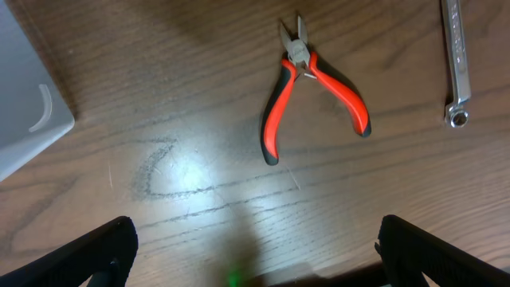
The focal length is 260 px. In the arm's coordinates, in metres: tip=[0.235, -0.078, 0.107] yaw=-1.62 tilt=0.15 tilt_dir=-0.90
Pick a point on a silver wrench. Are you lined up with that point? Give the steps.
Silver wrench: pixel (457, 59)
Spot straight below the gripper: (236, 136)
Error right in the image ≈ 0.164 m
Error up in the image ≈ 0.060 m
Image right, in the arm's axes = (cos(yaw), sin(yaw)) = (cos(-1.62), sin(-1.62)) = (-0.049, -0.999)
Image up, in the arm's axes = (-sin(yaw), cos(yaw)) = (0.999, -0.049)
Move = error right × image right + error up × image up = 0.164 × (-0.049, -0.999) + 0.060 × (0.999, -0.049) = (0.052, -0.167) m
Target = tip + move = (0.235, -0.078) + (0.052, -0.167) = (0.287, -0.245) m
Distance to move = √(0.052² + (-0.167)²) = 0.175 m
Lined up (within 0.02 m)? 0.175 ≥ 0.02, so no
